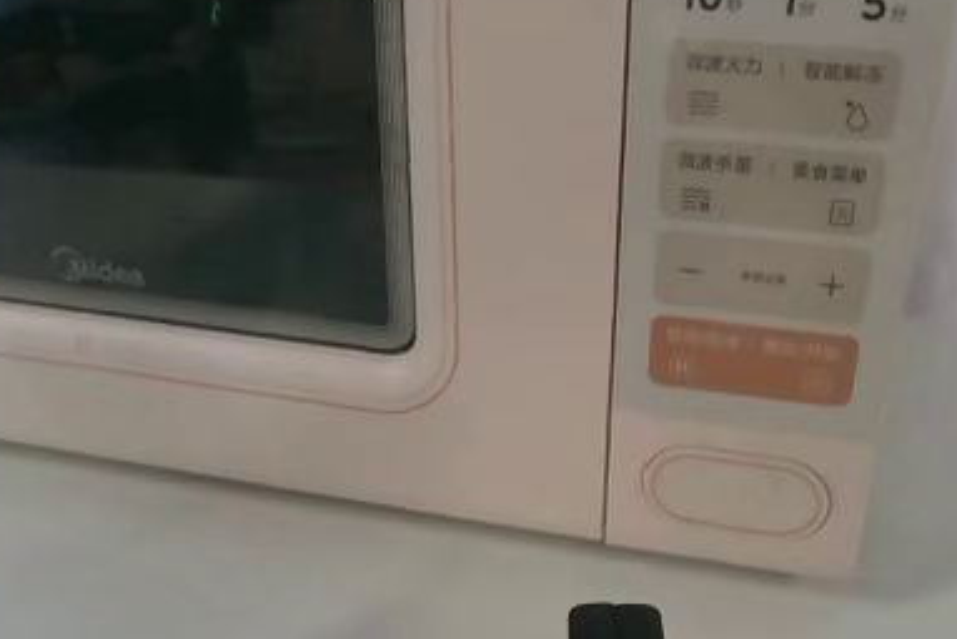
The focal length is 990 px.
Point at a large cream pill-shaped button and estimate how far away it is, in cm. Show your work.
Location: (725, 489)
Opposite edges: (644, 478), (830, 505)
Size in the image = √((830 - 644)² + (505 - 478)²) = 188 px
True size ≈ 5.8 cm
Distance = focal length · true size / size in the image = 990 · 5.8 / 188 = 30.5 cm
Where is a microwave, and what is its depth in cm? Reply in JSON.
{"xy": [374, 101], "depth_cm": 28.6}
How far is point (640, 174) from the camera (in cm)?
27.2
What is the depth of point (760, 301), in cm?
27.9
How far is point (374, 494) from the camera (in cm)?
34.2
